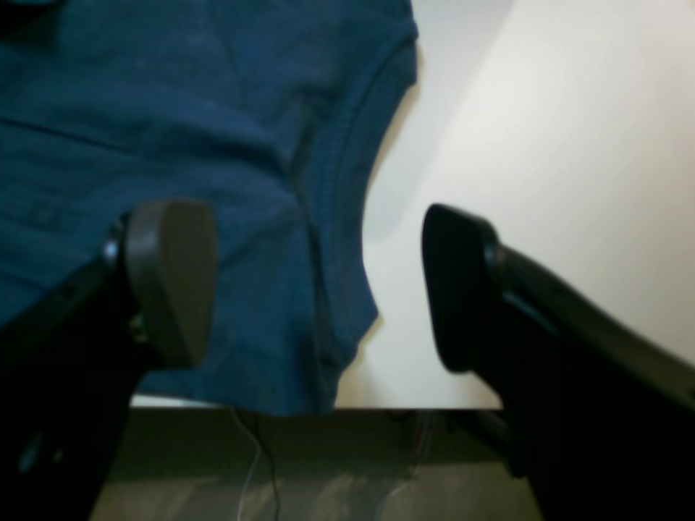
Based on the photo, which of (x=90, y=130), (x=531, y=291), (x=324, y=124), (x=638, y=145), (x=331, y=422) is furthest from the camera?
(x=331, y=422)

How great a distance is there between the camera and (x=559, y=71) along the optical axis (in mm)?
275

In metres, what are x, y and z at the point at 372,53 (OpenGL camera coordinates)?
(0.013, 0.111, -0.214)

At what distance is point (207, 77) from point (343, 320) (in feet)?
0.45

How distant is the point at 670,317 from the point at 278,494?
3.230 feet

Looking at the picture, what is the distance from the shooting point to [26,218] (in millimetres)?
155

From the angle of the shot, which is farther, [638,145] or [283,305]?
[638,145]

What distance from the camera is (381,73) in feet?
0.70

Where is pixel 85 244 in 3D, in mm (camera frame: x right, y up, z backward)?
(-114, 7, -164)

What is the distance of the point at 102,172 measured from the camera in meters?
0.17

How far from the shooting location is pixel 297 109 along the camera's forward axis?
0.650 feet

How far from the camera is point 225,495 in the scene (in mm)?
962

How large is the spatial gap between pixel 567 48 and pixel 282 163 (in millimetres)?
218

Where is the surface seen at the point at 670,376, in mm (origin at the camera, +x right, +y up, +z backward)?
(42, -15, -55)

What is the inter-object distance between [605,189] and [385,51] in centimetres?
19.8

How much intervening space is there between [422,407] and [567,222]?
0.16 metres

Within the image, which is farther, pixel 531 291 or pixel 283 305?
pixel 283 305

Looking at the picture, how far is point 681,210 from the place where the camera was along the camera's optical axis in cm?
34.4

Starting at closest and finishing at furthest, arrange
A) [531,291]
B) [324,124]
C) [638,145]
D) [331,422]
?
[531,291] < [324,124] < [638,145] < [331,422]

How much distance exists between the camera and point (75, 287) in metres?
0.07

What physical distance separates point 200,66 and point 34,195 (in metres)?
0.09

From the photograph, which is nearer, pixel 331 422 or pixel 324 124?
pixel 324 124

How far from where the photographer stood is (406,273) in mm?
235
